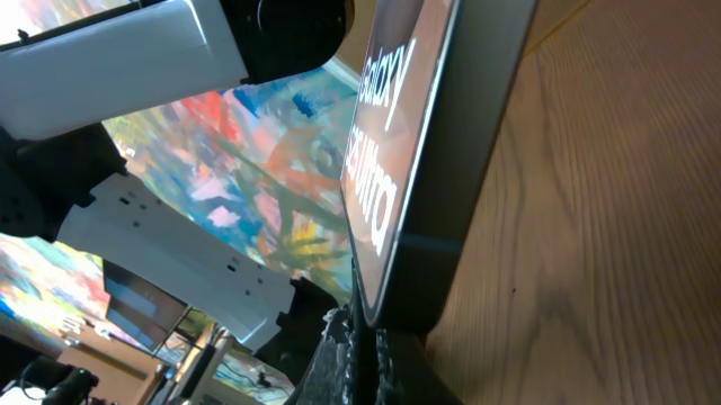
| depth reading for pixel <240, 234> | 1309 mm |
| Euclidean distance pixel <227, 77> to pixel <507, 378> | 316 mm |
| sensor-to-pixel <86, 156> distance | 288 mm |
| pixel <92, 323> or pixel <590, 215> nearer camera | pixel <590, 215> |
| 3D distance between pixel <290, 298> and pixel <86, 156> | 210 mm |
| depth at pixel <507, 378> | 307 mm |
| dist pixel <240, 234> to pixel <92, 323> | 2117 mm |
